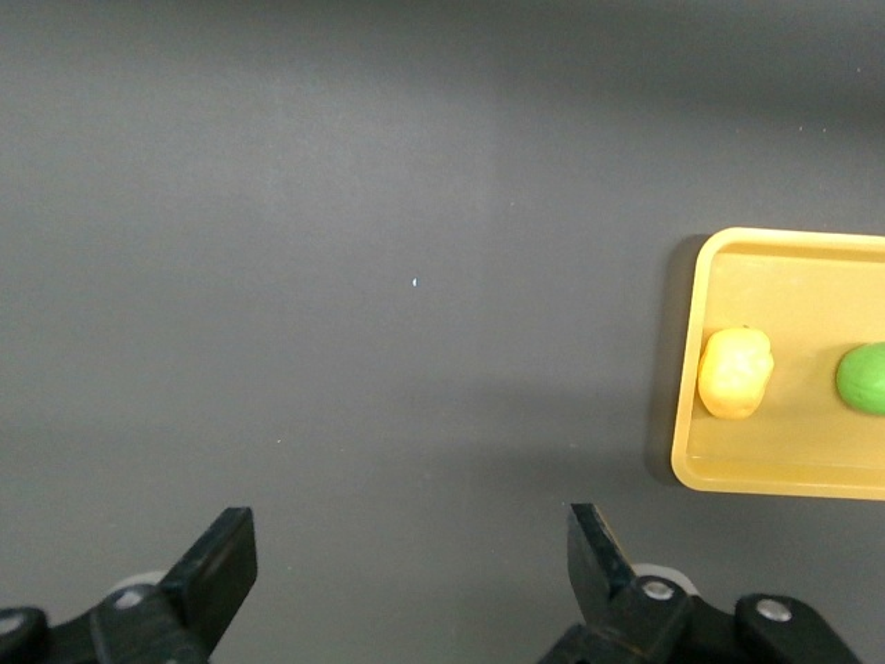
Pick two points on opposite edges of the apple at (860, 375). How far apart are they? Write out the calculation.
Actual size ~ 6.4 cm
Opposite edges: (860, 346), (860, 411)
Size in pixels = 411 - 346 = 65 px
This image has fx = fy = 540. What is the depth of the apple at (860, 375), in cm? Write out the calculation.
Distance from the camera = focal length * actual size / size in pixels = 540 * 6.4 / 65 = 53.2 cm
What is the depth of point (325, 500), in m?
0.56
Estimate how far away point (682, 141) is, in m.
0.52
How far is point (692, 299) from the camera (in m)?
0.51
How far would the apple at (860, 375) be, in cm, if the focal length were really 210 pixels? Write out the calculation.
Distance from the camera = focal length * actual size / size in pixels = 210 * 6.4 / 65 = 20.7 cm
